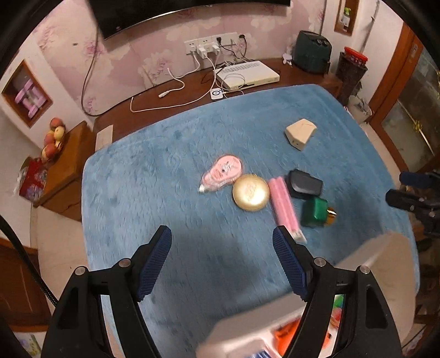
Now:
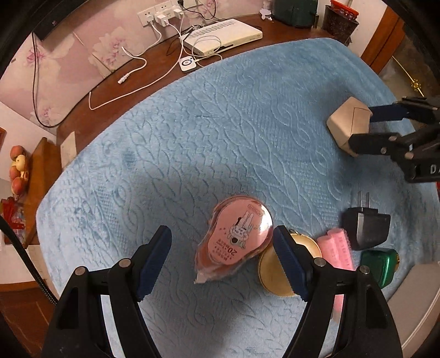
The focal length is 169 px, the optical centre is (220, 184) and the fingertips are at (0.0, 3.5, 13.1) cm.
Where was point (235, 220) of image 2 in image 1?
[225, 162]
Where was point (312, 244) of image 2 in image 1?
[265, 185]
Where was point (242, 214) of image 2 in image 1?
[229, 160]
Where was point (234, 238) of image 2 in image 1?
[223, 169]
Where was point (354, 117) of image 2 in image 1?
[301, 129]
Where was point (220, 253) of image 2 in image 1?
[215, 175]
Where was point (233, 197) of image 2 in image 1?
[226, 156]
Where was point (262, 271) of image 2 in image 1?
[234, 189]
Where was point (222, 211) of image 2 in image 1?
[220, 158]
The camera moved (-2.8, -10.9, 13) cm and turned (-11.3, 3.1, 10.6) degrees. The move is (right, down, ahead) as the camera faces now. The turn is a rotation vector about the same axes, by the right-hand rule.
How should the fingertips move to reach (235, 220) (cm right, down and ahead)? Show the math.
Match in image 1: (225, 162)
Lens distortion: small
With the camera's turn undone = (225, 162) rotated by (11.3, -3.1, -10.6) degrees = (208, 127)
Shift in y = 127 - 220 = -93 px
Pixels from centre = 127 - 184 = -57 px
Depth = (focal length · move down - pixels from centre · move ahead) / shift = (169 · (-10.9) - (-57) · 13) / (-93) = (-1842.1 - (-741)) / (-93) = -1101.1 / (-93) = 11.8 cm
Right of the camera = (x - centre x) · depth / focal length = (235 - 220) · 11.8 / 169 = 1.0 cm
Down from the camera = (y - centre y) · depth / focal length = (220 - 184) · 11.8 / 169 = 2.5 cm
Offset = (right, down, depth) - fingertips = (1.0, 2.5, 11.8) - (0.0, 3.5, 13.1) = (1.0, -1.0, -1.3) cm
If I closed now, would that point be between the fingertips? maybe
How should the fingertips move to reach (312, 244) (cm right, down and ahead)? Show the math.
Match in image 1: (265, 185)
Lens distortion: too large to triangulate
Depth ≈ 11.2 cm
Right of the camera ≈ 7.2 cm
Down from the camera ≈ 4.7 cm
Offset = (right, down, depth) - fingertips = (7.2, 4.7, 11.2) - (0.0, 3.5, 13.1) = (7.2, 1.2, -1.9) cm
If I closed now, would that point be between the fingertips? no
